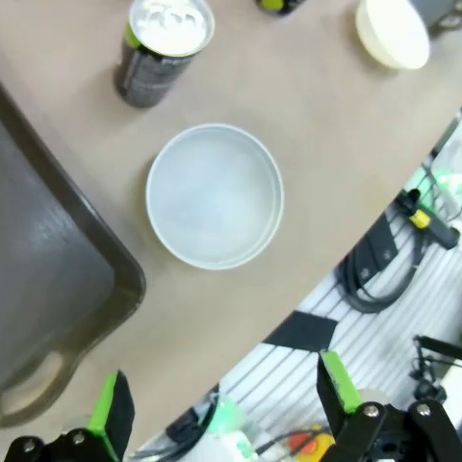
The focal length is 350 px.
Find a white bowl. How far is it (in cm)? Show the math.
Location: (213, 185)
Edge pixels: (215, 124), (215, 269)
Apparent span = 269 − 124 = 145 px
Actual span ≈ 12.2 cm
Depth = focal length × actual span / apparent span = 350 × 12.2 / 145 = 29.4 cm
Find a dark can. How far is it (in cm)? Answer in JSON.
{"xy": [168, 31], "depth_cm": 18.0}
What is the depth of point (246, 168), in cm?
31.4
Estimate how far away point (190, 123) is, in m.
0.30
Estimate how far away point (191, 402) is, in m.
0.32
